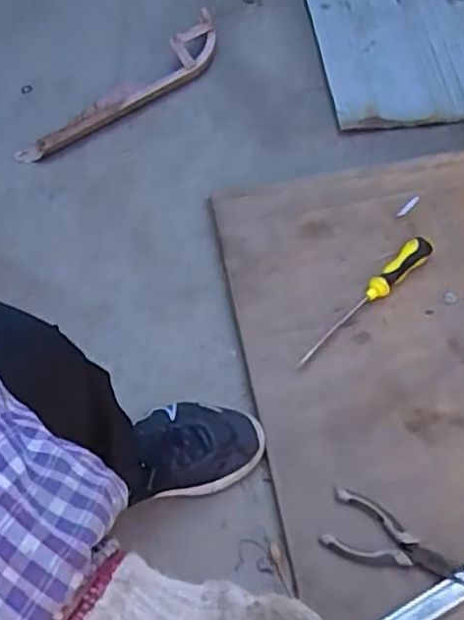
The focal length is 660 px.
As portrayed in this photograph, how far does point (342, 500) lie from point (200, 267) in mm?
339

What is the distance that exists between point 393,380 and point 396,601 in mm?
245

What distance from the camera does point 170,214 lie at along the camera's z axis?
0.931 meters

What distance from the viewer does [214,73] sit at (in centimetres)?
105.0

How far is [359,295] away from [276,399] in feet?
0.573

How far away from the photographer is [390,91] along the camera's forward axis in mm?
1059

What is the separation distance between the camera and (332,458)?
82.8cm

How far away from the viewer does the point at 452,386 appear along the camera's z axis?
85.8 centimetres

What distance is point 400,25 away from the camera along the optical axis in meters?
1.119

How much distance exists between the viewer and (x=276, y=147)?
98.4 cm

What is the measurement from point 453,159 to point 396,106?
127 millimetres

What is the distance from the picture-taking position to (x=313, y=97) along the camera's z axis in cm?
103.6

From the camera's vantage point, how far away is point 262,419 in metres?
0.846

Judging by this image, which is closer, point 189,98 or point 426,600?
point 426,600

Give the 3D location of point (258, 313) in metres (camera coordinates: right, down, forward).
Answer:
(0.032, 0.003, 0.882)

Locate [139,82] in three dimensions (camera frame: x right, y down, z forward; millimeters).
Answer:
(-144, -355, 999)

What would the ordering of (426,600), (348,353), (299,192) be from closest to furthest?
(426,600), (348,353), (299,192)

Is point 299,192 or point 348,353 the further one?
point 299,192

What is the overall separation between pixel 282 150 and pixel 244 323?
28.0 centimetres

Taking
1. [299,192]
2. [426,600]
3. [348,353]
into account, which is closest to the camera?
[426,600]

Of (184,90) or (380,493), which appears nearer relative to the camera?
(380,493)

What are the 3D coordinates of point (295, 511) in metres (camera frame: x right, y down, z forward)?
(0.070, 0.230, 0.805)

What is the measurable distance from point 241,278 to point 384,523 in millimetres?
337
